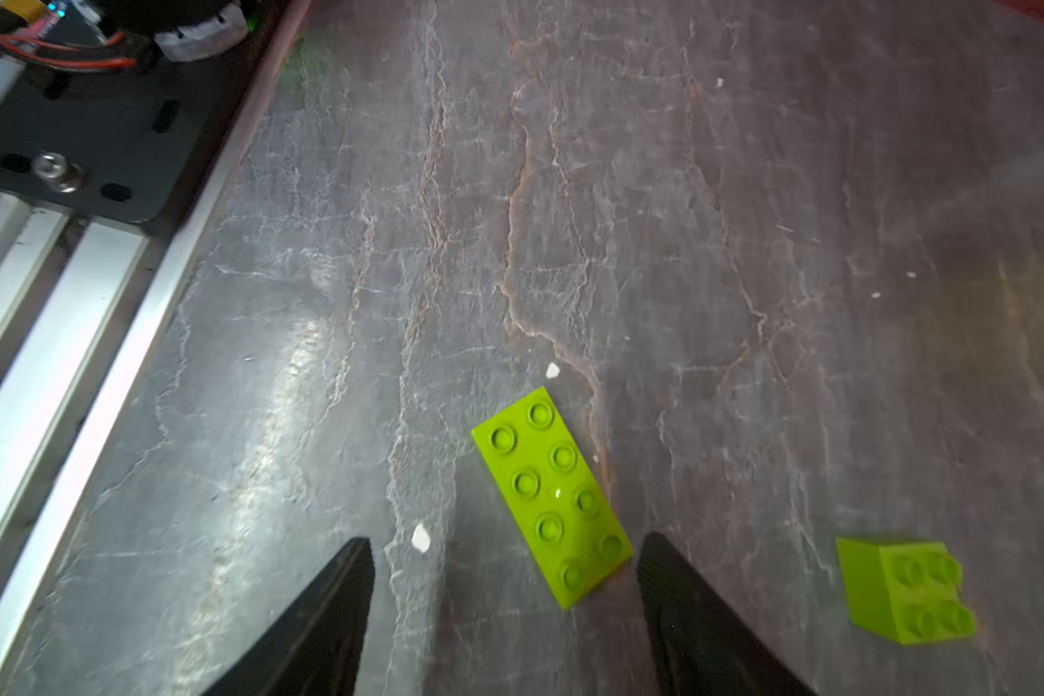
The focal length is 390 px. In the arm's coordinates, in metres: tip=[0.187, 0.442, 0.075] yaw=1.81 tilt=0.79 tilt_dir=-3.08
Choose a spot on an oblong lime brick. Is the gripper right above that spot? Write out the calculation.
Oblong lime brick: at (553, 497)
Spot straight below the gripper: (477, 531)
Gap right in the image ≈ 0.025 m
Gap up in the image ≈ 0.013 m
Image right, in the arm's axes = (cos(yaw), sin(yaw)) = (cos(1.81), sin(1.81)) = (-0.237, 0.972)
Image up, in the arm's axes = (-sin(yaw), cos(yaw)) = (-0.972, -0.237)
Move = gap right · image right + gap up · image up = 0.025 · (-0.237, 0.972) + 0.013 · (-0.972, -0.237) = (-0.019, 0.021) m
New position = tip + move = (0.187, 0.442) + (-0.019, 0.021) = (0.168, 0.463) m
Length of the move = √((-0.019)² + 0.021²) = 0.028 m
Lined up (within 0.02 m)? 0.028 ≥ 0.02, so no
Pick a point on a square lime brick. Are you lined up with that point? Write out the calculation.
Square lime brick: at (907, 591)
Spot straight below the gripper: (477, 531)
Gap right in the image ≈ 0.164 m
Gap up in the image ≈ -0.018 m
Image right, in the arm's axes = (cos(yaw), sin(yaw)) = (cos(1.81), sin(1.81)) = (-0.237, 0.972)
Image up, in the arm's axes = (-sin(yaw), cos(yaw)) = (-0.972, -0.237)
Move = gap right · image right + gap up · image up = 0.164 · (-0.237, 0.972) + (-0.018) · (-0.972, -0.237) = (-0.021, 0.164) m
New position = tip + move = (0.187, 0.442) + (-0.021, 0.164) = (0.166, 0.606) m
Length of the move = √((-0.021)² + 0.164²) = 0.165 m
Lined up (within 0.02 m)? 0.165 ≥ 0.02, so no
